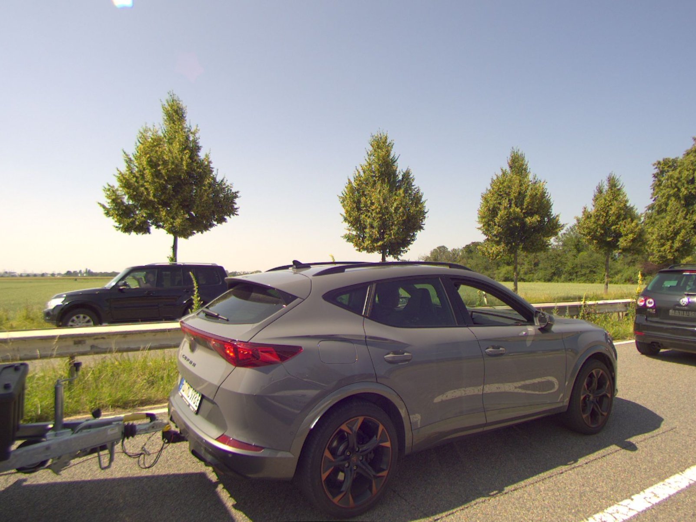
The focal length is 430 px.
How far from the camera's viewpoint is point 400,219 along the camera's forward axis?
25.5 metres

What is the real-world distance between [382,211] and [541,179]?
554 inches

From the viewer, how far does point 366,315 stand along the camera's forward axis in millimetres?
2920

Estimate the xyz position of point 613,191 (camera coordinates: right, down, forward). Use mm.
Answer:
(23180, -5885, 38598)

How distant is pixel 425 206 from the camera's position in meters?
25.6

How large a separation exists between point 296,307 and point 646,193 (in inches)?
2686

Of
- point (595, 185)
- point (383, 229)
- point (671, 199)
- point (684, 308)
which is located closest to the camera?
point (684, 308)

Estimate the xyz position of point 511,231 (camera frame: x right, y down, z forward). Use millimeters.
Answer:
(12020, -2121, 32217)

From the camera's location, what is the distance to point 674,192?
51.2 m

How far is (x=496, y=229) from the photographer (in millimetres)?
31837

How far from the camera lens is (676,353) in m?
7.76

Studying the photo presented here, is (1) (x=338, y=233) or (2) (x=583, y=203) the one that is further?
(2) (x=583, y=203)

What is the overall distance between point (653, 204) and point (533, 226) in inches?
1275

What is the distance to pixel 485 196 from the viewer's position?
3299cm

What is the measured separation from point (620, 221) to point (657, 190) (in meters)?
19.6

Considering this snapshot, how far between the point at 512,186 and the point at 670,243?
83.7 feet

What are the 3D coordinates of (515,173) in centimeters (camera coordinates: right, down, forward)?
(1245, -626, 3258)

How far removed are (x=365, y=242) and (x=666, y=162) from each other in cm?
4871

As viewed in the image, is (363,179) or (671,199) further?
(671,199)

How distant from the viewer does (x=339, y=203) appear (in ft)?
81.2

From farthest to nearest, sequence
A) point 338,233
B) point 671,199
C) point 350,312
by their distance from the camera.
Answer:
point 671,199
point 338,233
point 350,312

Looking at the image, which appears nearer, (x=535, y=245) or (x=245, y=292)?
(x=245, y=292)

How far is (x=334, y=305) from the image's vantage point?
2.75 meters
